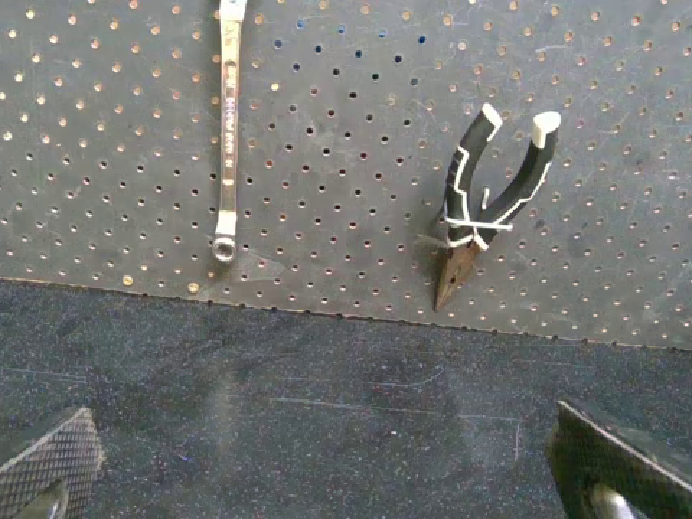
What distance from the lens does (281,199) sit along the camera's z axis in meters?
0.334

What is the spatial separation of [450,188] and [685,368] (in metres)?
0.253

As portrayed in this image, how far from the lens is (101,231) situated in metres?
0.338

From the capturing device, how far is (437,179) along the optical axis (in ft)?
1.097

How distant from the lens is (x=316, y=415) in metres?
0.288

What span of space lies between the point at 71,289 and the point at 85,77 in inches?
6.42

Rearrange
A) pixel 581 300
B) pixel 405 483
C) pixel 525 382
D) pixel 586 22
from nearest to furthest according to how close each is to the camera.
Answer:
pixel 405 483 → pixel 586 22 → pixel 525 382 → pixel 581 300

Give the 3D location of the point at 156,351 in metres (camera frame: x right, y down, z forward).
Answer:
(-0.131, 0.063, 0.312)

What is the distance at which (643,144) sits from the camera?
0.332 m

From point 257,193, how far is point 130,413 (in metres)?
0.165

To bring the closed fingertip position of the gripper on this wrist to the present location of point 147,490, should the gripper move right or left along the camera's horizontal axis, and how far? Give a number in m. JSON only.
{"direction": "left", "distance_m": 0.094}

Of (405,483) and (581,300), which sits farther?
(581,300)

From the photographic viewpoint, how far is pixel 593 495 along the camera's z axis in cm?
7.9

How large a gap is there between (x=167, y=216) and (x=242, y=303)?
89 millimetres

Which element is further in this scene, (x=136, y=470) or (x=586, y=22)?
(x=586, y=22)

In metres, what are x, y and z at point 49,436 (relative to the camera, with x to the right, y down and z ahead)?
(-0.055, 0.033, 0.082)

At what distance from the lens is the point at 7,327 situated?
0.309 meters

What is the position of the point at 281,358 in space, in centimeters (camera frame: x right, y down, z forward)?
(-4.5, 6.9, 32.6)

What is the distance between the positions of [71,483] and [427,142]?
28.8 cm

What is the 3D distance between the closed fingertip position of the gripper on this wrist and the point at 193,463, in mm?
184

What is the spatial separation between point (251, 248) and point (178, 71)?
0.132 m

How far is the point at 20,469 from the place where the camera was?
7.4 centimetres

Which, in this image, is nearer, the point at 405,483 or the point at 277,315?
the point at 405,483

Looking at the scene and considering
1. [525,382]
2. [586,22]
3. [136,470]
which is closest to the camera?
[136,470]

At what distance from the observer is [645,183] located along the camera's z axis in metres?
0.345

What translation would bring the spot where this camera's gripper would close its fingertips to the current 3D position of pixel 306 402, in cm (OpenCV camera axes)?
(-1.9, 5.5, 20.0)

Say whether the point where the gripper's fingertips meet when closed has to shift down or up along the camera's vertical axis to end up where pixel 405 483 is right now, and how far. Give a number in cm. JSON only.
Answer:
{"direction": "down", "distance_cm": 8.7}
